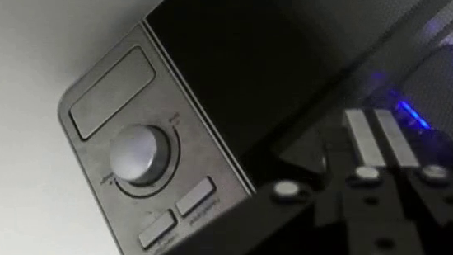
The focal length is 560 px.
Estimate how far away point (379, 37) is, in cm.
27.3
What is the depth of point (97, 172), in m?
0.314
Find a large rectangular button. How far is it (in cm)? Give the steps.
Pixel: (202, 191)
Endpoints: (178, 211), (212, 182)
Apparent span = √((212 − 178)² + (211 − 182)²) = 45 px
Physical span ≈ 2.3 cm
Distance = focal length × physical span / apparent span = 560 × 2.3 / 45 = 28.6 cm
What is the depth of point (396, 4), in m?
0.274
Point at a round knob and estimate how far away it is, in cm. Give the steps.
Pixel: (139, 152)
Endpoints: (109, 152), (168, 157)
Apparent span = √((168 − 109)² + (157 − 152)²) = 59 px
Physical span ≈ 3.2 cm
Distance = focal length × physical span / apparent span = 560 × 3.2 / 59 = 30.4 cm
